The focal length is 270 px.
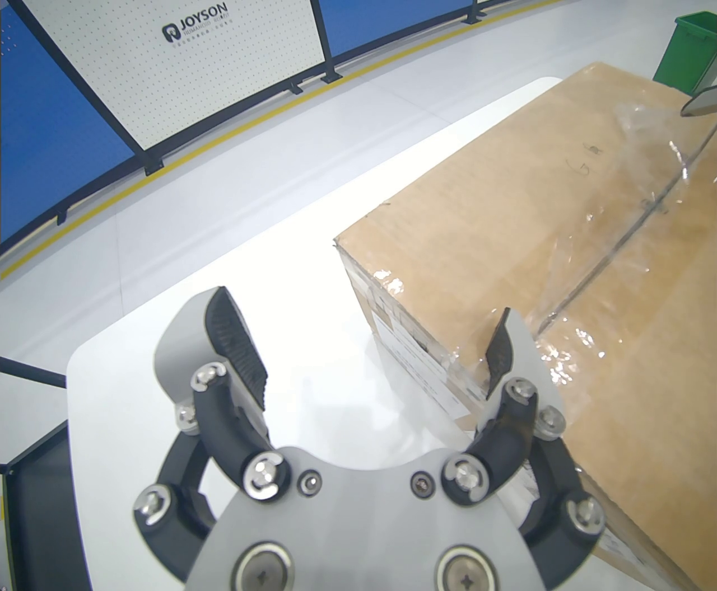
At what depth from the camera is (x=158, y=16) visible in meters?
1.33

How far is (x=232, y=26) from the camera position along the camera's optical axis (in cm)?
153.5

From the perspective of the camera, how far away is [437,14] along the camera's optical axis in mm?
2058

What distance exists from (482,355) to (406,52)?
2.81 meters

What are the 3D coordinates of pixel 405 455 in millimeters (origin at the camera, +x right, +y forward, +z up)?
(38, 248, -150)

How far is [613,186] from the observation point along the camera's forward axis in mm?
155

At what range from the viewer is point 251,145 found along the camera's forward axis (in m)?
1.75

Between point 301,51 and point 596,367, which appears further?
point 301,51

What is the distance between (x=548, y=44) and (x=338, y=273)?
111.13 inches

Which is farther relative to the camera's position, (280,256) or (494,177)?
(280,256)

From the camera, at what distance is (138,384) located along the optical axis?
12.88 inches

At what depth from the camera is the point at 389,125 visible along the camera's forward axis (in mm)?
1601

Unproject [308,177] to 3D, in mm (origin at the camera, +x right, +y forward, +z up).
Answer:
(-320, 1485, 666)

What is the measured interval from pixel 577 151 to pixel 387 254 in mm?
151

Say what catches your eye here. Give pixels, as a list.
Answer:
- printed label (413, 359)

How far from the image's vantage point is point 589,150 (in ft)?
0.56

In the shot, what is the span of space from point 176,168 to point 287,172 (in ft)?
2.99

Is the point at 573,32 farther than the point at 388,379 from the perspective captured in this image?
Yes
